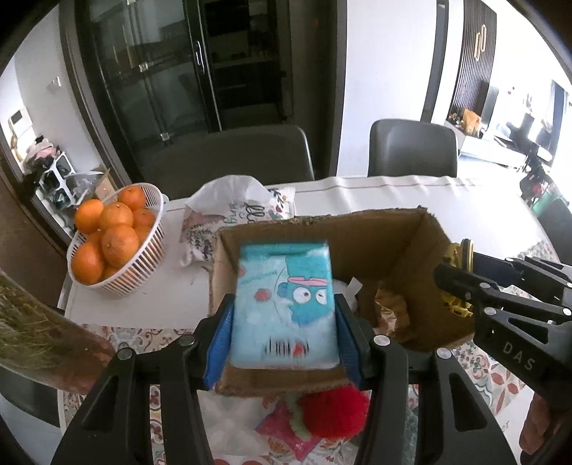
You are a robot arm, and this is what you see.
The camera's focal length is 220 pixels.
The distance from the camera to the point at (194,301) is 0.320 m.
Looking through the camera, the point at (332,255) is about 0.249 m away.
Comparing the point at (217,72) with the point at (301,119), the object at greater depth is the point at (301,119).
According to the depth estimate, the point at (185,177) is 0.447 m from the camera.
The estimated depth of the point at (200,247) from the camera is 0.330 m.
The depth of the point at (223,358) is 0.084 m.
